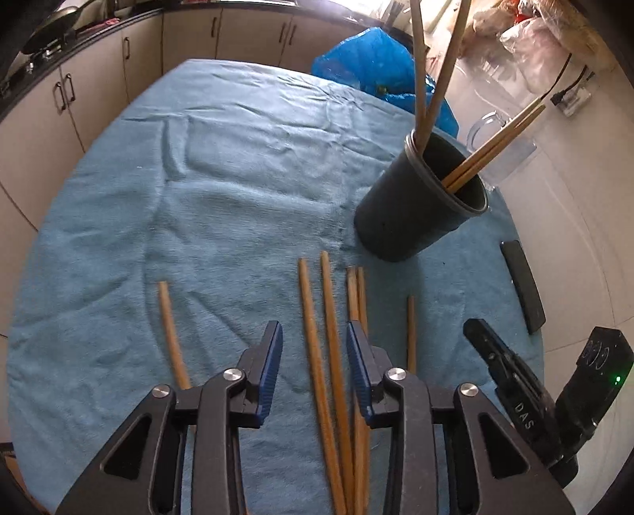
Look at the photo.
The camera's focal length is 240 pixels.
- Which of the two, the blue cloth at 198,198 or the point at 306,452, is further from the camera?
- The blue cloth at 198,198.
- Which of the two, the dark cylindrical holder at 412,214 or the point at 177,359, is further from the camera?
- The dark cylindrical holder at 412,214.
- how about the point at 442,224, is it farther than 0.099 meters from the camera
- Yes.
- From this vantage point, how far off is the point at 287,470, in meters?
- Approx. 0.123 meters.
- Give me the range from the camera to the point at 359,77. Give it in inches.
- Approx. 20.9 inches.
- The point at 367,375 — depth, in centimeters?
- Approx. 7.9 centimeters.
